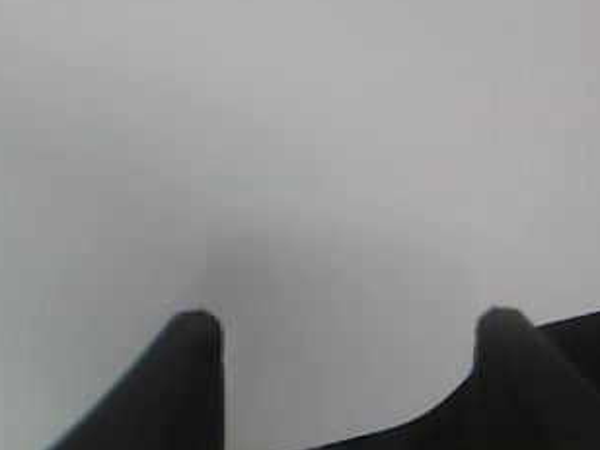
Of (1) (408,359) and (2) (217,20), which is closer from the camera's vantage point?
(2) (217,20)

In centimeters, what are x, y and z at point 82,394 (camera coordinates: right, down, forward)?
(-6.9, 5.3, 31.6)

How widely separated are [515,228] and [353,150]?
0.213ft

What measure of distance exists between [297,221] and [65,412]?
9.5 cm

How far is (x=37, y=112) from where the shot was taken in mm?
297

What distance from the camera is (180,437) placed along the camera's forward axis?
9.7cm

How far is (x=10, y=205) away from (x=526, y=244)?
173 millimetres

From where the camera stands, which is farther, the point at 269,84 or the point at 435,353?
the point at 435,353

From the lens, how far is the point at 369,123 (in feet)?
1.042

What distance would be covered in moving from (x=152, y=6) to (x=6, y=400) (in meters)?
0.131

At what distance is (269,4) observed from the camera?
0.304 meters

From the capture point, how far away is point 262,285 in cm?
32.1

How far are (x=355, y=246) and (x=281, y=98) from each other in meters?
0.056

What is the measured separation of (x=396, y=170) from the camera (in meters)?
0.322

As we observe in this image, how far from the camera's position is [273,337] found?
1.065ft

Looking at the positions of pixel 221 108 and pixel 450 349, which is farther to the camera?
pixel 450 349

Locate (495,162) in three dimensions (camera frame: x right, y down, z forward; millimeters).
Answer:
(68, -21, 329)

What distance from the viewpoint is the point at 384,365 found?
0.334 m

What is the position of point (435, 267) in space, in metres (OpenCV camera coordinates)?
(0.047, 0.015, 0.331)

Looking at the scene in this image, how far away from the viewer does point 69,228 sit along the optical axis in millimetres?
305

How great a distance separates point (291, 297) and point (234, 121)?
0.062 meters
